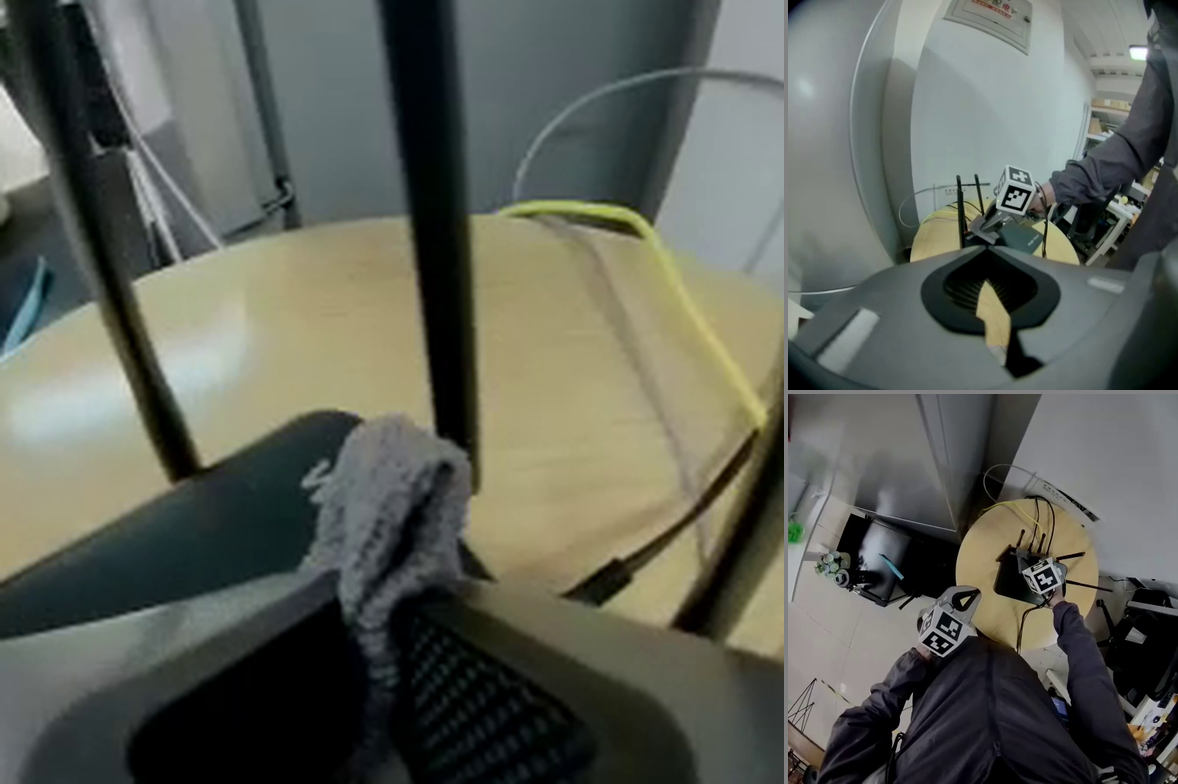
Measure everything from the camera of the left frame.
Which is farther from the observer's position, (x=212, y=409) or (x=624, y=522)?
(x=212, y=409)

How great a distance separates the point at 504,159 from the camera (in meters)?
0.450

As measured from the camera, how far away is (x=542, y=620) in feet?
0.287

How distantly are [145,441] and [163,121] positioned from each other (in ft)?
0.688

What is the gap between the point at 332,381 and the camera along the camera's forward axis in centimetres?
22.4

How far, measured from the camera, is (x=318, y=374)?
0.743 ft

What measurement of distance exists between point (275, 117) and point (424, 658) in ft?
1.006

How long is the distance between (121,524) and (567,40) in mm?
475

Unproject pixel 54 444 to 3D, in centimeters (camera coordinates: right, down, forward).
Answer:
(-14.7, 2.7, 21.0)

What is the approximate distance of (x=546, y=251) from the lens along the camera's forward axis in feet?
0.859

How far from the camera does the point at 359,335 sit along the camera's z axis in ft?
0.778

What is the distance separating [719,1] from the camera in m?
0.401

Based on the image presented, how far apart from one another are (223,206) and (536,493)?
0.256 m

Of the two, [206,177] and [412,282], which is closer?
[412,282]

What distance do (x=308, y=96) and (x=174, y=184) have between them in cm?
15.4

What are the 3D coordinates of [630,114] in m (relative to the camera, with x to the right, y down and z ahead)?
(0.270, -0.301, 0.512)

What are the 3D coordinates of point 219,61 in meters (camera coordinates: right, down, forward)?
(-0.093, -0.176, 0.242)

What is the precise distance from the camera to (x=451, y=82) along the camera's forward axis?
0.250 ft

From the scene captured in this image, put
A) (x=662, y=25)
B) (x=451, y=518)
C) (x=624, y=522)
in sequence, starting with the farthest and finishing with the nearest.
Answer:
(x=662, y=25), (x=624, y=522), (x=451, y=518)

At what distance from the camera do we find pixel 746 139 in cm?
27.2

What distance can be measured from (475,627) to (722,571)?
0.040 meters

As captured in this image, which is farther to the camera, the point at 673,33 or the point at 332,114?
the point at 673,33

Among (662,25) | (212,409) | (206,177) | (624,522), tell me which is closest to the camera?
(624,522)
